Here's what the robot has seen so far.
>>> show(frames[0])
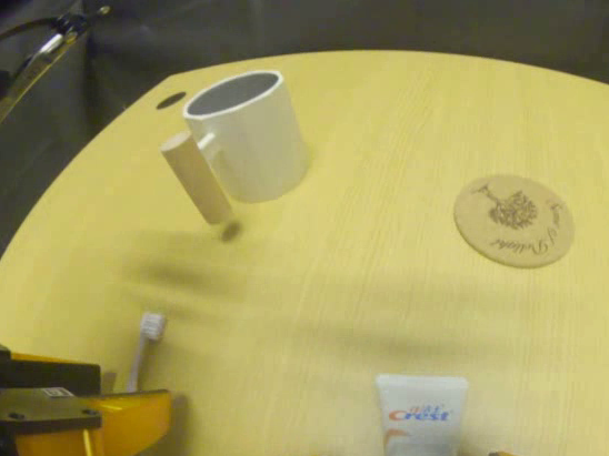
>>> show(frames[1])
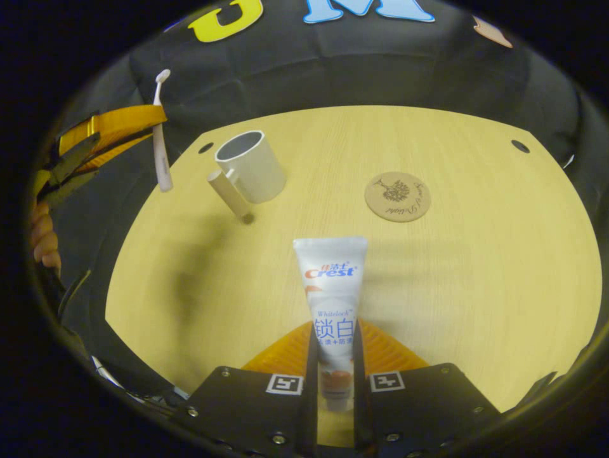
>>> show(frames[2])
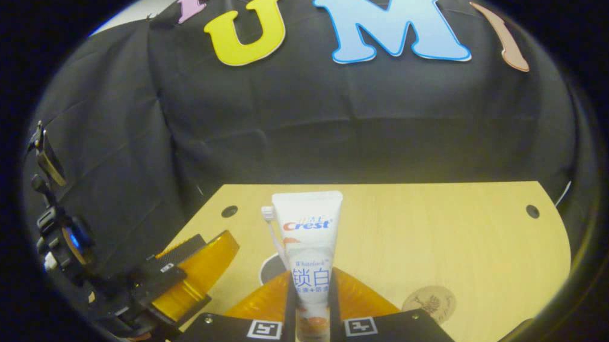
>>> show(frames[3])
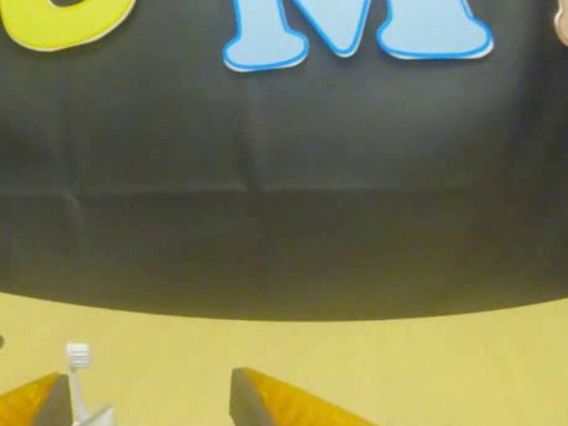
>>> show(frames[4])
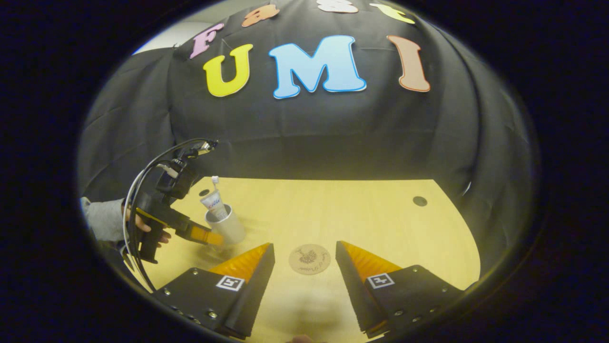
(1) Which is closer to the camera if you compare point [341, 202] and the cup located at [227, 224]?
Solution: The cup located at [227, 224].
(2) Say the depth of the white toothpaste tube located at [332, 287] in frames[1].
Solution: ~4 inches.
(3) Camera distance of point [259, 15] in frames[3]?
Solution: ~19 inches.
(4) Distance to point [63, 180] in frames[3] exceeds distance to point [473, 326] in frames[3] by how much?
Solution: ~3 inches.
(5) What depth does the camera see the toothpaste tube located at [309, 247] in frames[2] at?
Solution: ~4 inches.
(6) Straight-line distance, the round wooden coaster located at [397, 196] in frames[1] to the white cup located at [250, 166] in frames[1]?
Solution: ~8 inches.
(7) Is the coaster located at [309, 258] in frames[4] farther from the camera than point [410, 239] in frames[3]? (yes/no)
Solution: No.
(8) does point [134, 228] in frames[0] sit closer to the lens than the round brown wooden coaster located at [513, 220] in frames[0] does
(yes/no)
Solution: No.
